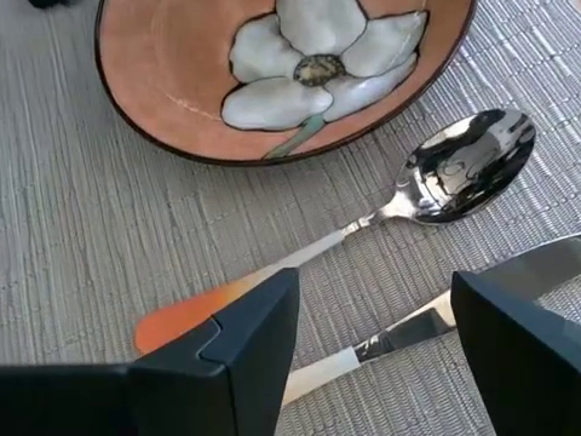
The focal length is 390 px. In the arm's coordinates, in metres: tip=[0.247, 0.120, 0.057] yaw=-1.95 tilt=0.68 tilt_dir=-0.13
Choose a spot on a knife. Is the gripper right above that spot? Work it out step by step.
Knife: at (541, 268)
Going straight down, the gripper lands at: (394, 306)
Offset right in the image ≈ 0.065 m
Offset up in the image ≈ 0.015 m
Image right, in the arm's axes = (cos(yaw), sin(yaw)) = (cos(-1.95), sin(-1.95)) = (-0.370, -0.929)
Image up, in the arm's axes = (-sin(yaw), cos(yaw)) = (0.929, -0.370)
Move = offset right × image right + offset up × image up = 0.065 × (-0.370, -0.929) + 0.015 × (0.929, -0.370) = (-0.010, -0.066) m
New position = tip + move = (0.247, 0.120) + (-0.010, -0.066) = (0.237, 0.054) m
Distance to move = √((-0.010)² + (-0.066)²) = 0.067 m
Lined up (within 0.02 m)? 0.067 ≥ 0.02, so no
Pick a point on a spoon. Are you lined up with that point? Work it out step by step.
Spoon: at (460, 168)
Going straight down, the gripper lands at: (394, 306)
Offset right in the image ≈ 0.034 m
Offset up in the image ≈ 0.062 m
Image right, in the arm's axes = (cos(yaw), sin(yaw)) = (cos(-1.95), sin(-1.95)) = (-0.370, -0.929)
Image up, in the arm's axes = (-sin(yaw), cos(yaw)) = (0.929, -0.370)
Move = offset right × image right + offset up × image up = 0.034 × (-0.370, -0.929) + 0.062 × (0.929, -0.370) = (0.045, -0.055) m
New position = tip + move = (0.247, 0.120) + (0.045, -0.055) = (0.292, 0.065) m
Distance to move = √(0.045² + (-0.055)²) = 0.071 m
Lined up (within 0.02 m)? 0.071 ≥ 0.02, so no
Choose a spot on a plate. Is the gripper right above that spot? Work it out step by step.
Plate: at (251, 82)
Going straight down, the gripper lands at: (394, 306)
Offset right in the image ≈ -0.076 m
Offset up in the image ≈ 0.127 m
Image right, in the arm's axes = (cos(yaw), sin(yaw)) = (cos(-1.95), sin(-1.95)) = (-0.370, -0.929)
Image up, in the arm's axes = (-sin(yaw), cos(yaw)) = (0.929, -0.370)
Move = offset right × image right + offset up × image up = -0.076 × (-0.370, -0.929) + 0.127 × (0.929, -0.370) = (0.146, 0.024) m
New position = tip + move = (0.247, 0.120) + (0.146, 0.024) = (0.393, 0.144) m
Distance to move = √(0.146² + 0.024²) = 0.148 m
Lined up (within 0.02 m)? 0.148 ≥ 0.02, so no
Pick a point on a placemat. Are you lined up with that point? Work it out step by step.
Placemat: at (114, 225)
Going straight down, the gripper lands at: (394, 306)
Offset right in the image ≈ -0.150 m
Offset up in the image ≈ 0.045 m
Image right, in the arm's axes = (cos(yaw), sin(yaw)) = (cos(-1.95), sin(-1.95)) = (-0.370, -0.929)
Image up, in the arm's axes = (-sin(yaw), cos(yaw)) = (0.929, -0.370)
Move = offset right × image right + offset up × image up = -0.150 × (-0.370, -0.929) + 0.045 × (0.929, -0.370) = (0.097, 0.123) m
New position = tip + move = (0.247, 0.120) + (0.097, 0.123) = (0.344, 0.243) m
Distance to move = √(0.097² + 0.123²) = 0.157 m
Lined up (within 0.02 m)? 0.157 ≥ 0.02, so no
